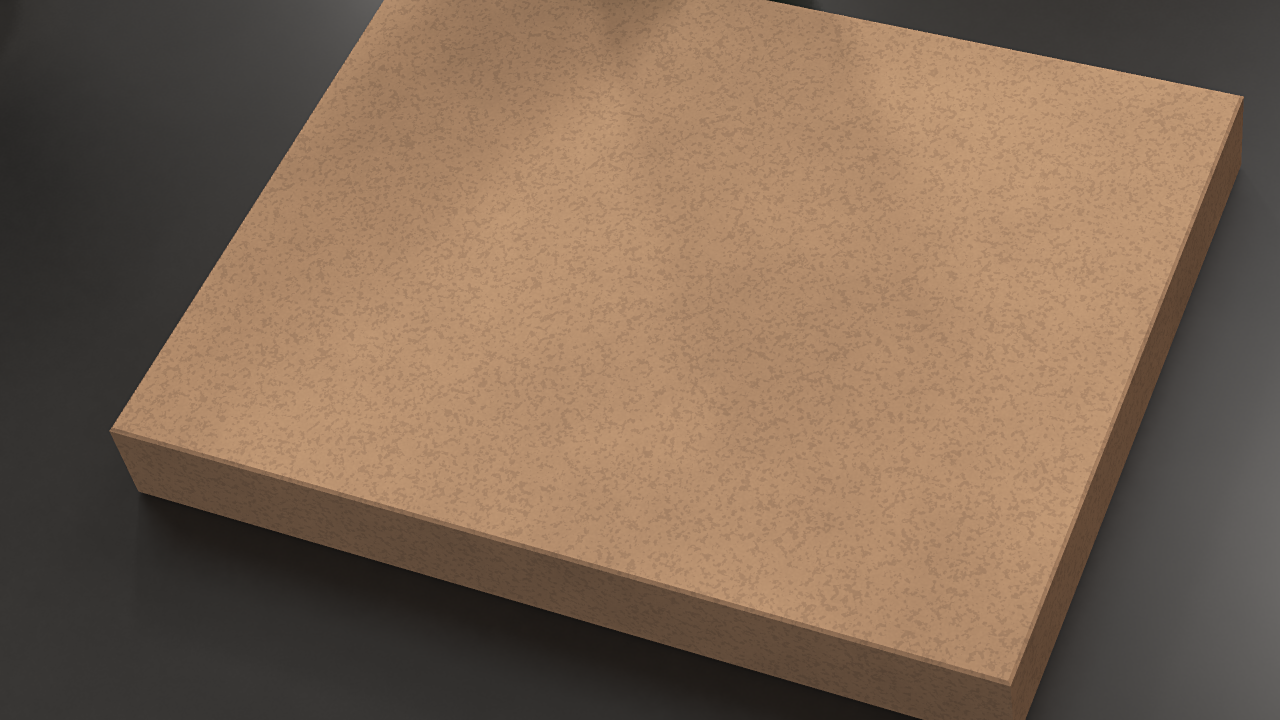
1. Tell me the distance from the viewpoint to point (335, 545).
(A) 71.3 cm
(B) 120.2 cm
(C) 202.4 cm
(A)
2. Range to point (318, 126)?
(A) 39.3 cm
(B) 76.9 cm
(B)
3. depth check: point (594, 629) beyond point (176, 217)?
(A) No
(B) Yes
(A)
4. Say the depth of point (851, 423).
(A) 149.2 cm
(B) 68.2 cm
(B)
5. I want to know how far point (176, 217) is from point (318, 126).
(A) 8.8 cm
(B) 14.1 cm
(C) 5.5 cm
(C)
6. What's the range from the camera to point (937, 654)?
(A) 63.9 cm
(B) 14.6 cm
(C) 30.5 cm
(A)
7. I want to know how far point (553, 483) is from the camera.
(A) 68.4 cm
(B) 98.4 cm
(A)
